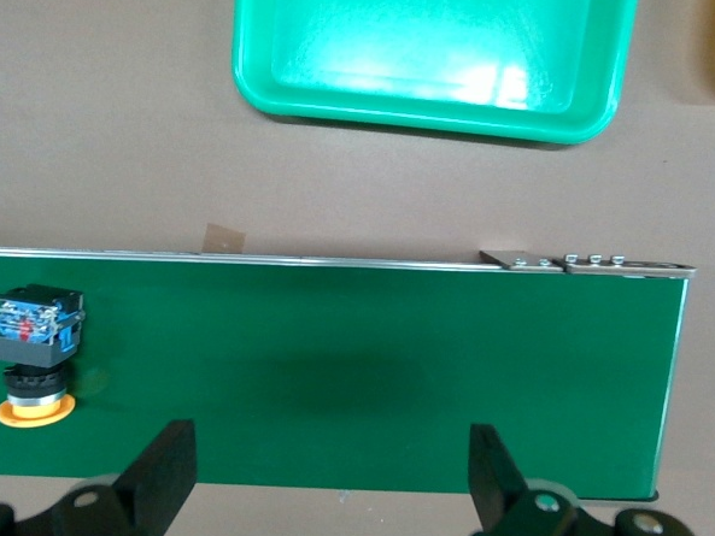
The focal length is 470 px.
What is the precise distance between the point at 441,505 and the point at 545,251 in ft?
0.736

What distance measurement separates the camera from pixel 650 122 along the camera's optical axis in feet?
1.049

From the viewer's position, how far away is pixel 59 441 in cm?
30.5

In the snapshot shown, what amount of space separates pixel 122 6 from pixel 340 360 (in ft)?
0.931

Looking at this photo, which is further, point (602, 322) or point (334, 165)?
point (334, 165)

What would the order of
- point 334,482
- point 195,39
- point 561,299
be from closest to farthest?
1. point 561,299
2. point 334,482
3. point 195,39

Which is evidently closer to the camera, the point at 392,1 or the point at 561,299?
the point at 561,299

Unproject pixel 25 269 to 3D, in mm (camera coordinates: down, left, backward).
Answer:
(1, 201, -285)

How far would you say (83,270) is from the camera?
0.933 ft

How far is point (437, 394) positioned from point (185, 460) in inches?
7.11

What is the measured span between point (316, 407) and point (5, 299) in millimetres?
191

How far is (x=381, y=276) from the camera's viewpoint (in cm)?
27.9

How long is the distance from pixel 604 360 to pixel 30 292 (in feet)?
1.146

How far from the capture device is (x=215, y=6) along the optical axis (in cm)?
31.8

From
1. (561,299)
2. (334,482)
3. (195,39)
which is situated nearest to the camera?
(561,299)

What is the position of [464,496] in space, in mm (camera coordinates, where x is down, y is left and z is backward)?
(189, -89, -381)

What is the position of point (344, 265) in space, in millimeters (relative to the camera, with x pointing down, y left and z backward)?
(-1, 8, -281)

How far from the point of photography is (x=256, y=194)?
0.341 m

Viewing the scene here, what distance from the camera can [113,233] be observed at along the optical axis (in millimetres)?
351

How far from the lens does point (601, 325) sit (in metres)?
0.280

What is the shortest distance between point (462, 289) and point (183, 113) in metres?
0.230

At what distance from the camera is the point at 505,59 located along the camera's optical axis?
0.316m

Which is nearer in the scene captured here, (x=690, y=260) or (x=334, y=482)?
(x=334, y=482)
